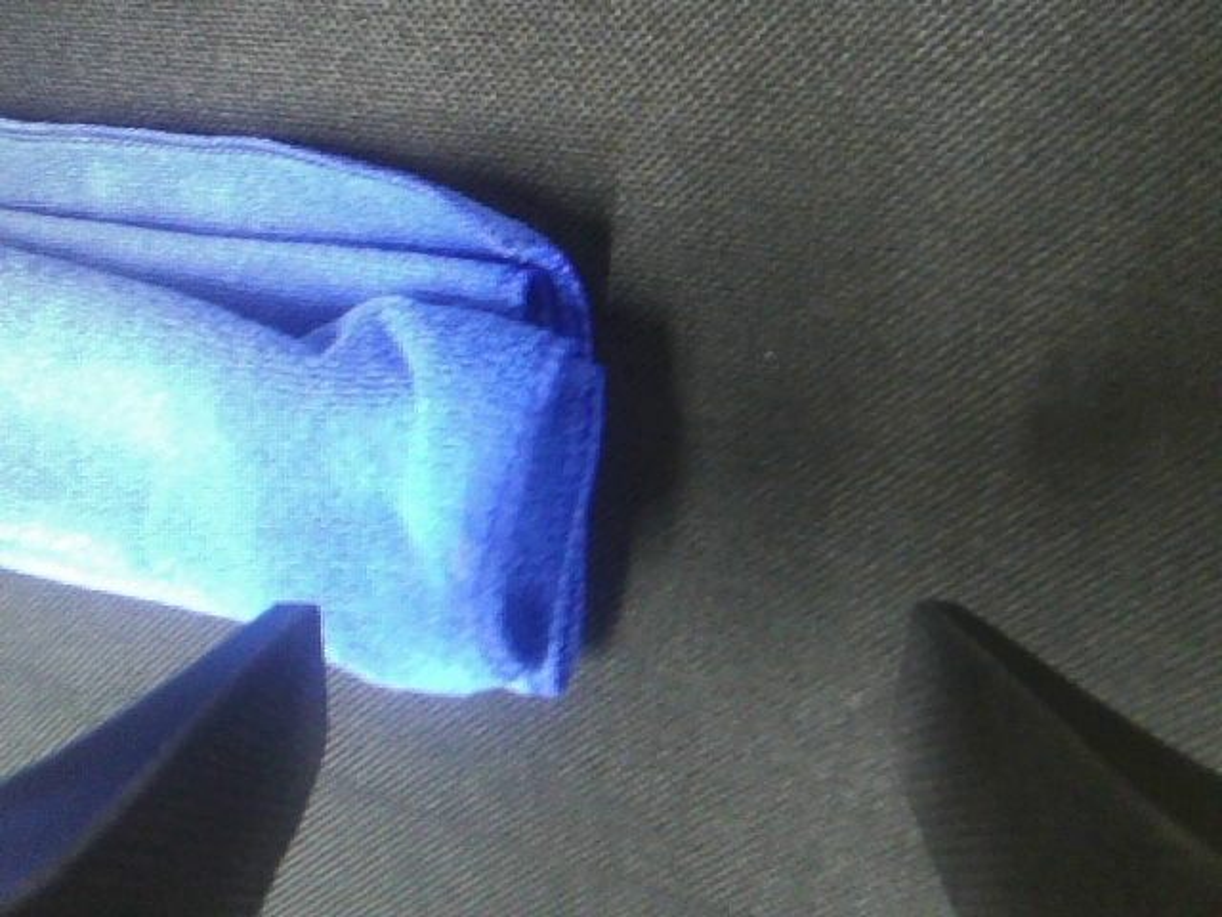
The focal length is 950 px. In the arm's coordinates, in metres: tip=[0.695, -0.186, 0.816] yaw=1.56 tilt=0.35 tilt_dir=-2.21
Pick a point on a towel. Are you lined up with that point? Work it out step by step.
Towel: pixel (298, 377)
Going straight down, the gripper lands at: (687, 559)
Error right in the image ≈ -0.067 m
Error up in the image ≈ 0.031 m
Image right, in the arm's axes = (cos(yaw), sin(yaw)) = (cos(1.56), sin(1.56)) = (0.011, 1.000)
Image up, in the arm's axes = (-sin(yaw), cos(yaw)) = (-1.000, 0.011)
Move = error right × image right + error up × image up = -0.067 × (0.011, 1.000) + 0.031 × (-1.000, 0.011) = (-0.032, -0.067) m
Target = tip + move = (0.695, -0.186) + (-0.032, -0.067) = (0.663, -0.253) m
Length of the move = √((-0.032)² + (-0.067)²) = 0.074 m
Lined up (within 0.02 m)? 0.074 ≥ 0.02, so no
